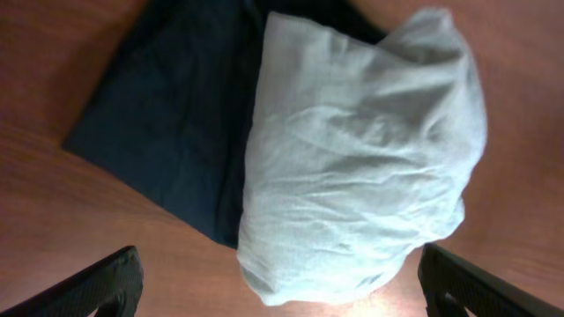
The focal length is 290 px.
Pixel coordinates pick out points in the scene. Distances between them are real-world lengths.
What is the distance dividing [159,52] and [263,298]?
22.1 cm

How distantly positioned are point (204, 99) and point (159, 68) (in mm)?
45

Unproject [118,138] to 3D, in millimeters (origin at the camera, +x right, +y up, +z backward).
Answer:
(-131, 16, -227)

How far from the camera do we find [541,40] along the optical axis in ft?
1.25

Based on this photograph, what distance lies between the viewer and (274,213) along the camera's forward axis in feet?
0.65

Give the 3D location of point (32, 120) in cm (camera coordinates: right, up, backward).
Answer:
(-21.5, 3.3, -24.3)

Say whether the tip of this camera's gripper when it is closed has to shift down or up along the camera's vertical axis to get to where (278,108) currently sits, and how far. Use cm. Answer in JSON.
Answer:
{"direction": "up", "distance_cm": 6.8}

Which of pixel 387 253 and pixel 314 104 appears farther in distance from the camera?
pixel 387 253

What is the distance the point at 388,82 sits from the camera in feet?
0.64

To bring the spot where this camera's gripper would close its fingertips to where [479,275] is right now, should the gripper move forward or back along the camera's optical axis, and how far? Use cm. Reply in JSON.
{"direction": "back", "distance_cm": 2.5}

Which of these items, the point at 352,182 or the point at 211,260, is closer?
the point at 352,182

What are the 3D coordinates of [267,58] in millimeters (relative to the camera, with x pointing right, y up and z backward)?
(-11, 69, -198)

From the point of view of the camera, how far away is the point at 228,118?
0.23 m

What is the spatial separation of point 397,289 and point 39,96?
0.43 meters

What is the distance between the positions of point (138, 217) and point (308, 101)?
0.20m

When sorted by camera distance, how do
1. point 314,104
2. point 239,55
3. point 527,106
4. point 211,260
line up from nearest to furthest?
point 314,104
point 239,55
point 211,260
point 527,106

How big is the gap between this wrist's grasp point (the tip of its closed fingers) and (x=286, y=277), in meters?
0.14

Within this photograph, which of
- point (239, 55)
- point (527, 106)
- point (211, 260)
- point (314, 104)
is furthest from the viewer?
point (527, 106)

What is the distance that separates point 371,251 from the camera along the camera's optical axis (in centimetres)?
22.8

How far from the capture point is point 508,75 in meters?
0.37

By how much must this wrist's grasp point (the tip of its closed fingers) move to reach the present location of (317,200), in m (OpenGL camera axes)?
(0.025, 0.005, -0.104)

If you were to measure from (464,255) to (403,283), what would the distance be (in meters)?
0.10

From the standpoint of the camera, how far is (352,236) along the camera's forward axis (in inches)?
8.42

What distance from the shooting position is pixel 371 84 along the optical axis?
0.650 feet

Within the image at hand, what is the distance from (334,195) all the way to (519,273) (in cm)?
40.1

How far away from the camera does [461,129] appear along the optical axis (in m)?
0.22

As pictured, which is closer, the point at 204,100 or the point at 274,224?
the point at 274,224
